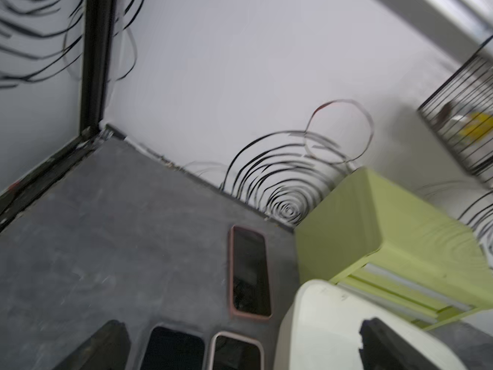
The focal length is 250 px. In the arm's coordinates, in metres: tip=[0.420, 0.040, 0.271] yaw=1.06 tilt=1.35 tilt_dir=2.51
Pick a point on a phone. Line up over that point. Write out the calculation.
Phone: pixel (236, 364)
Spot straight below the gripper: below the image
Gap right in the image ~ 0.118 m
Gap up in the image ~ 0.060 m
Image right, in the arm's axes = (cos(yaw), sin(yaw)) = (cos(1.06), sin(1.06)) = (0.489, 0.872)
Image up, in the arm's axes = (-sin(yaw), cos(yaw)) = (-0.872, 0.489)
Move = gap right * image right + gap up * image up = 0.118 * (0.489, 0.872) + 0.060 * (-0.872, 0.489) = (0.005, 0.132) m
Goal = tip + move = (0.420, 0.040) + (0.005, 0.132) = (0.425, 0.172) m
Length of the move = sqrt(0.005**2 + 0.132**2) = 0.132 m
Lined up before moving (within 0.02 m)? 0.132 >= 0.02, so no
